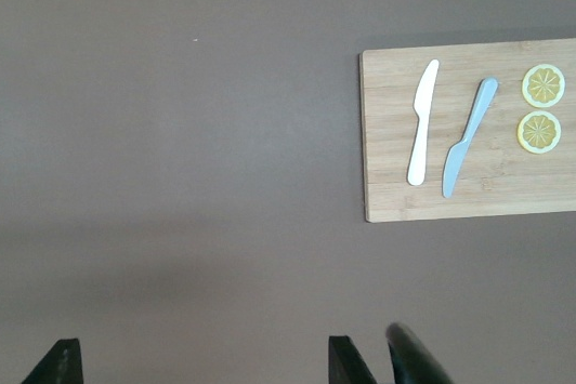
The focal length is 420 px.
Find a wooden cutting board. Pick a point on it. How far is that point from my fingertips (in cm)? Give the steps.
Where the fingertips would meet: pixel (204, 343), depth ≈ 16.4 cm
Wooden cutting board: pixel (505, 179), depth ≈ 57.8 cm
Ahead = object depth − fingertip depth = 57.8 − 16.4 = 41.4 cm
Right of the fingertips ≈ 39.1 cm
Down from the fingertips ≈ -7.6 cm
Distance = √(ahead² + right² + down²) = √(41.4² + 39.1² + (-7.6)²) = 57.5 cm
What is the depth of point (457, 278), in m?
0.600
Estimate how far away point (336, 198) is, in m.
0.595
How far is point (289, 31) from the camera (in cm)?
58.1
